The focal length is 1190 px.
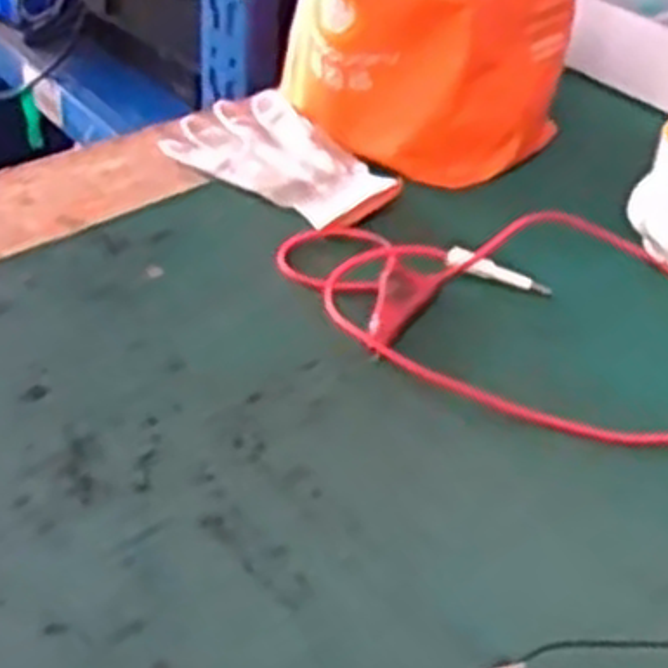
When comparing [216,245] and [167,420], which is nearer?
[167,420]

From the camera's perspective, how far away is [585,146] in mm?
1069

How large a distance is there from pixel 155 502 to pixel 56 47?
92.9 centimetres

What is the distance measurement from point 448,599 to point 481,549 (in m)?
0.040

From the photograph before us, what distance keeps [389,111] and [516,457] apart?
31.2 cm

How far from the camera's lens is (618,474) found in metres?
0.686

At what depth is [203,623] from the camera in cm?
57.6

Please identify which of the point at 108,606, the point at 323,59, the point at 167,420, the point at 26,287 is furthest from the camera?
the point at 323,59

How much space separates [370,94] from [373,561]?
39.8 cm

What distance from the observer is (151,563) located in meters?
0.601

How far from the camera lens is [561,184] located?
108.2 centimetres

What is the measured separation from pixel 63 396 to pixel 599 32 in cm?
59.2

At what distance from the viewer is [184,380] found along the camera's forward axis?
70.8 centimetres

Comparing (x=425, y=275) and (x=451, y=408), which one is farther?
(x=425, y=275)

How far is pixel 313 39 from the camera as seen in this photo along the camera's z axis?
34.80 inches

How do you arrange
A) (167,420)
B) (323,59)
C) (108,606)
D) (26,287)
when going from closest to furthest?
1. (108,606)
2. (167,420)
3. (26,287)
4. (323,59)

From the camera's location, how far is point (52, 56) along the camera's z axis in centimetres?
144.3

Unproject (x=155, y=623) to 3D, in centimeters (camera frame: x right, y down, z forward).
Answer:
(-8.6, 13.8, 57.2)

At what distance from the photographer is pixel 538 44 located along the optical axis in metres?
0.909

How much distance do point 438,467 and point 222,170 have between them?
323 millimetres

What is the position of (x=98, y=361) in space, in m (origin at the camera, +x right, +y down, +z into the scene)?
(-0.143, 0.017, 0.719)

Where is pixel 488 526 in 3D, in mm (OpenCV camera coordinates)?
(81, 101, 637)
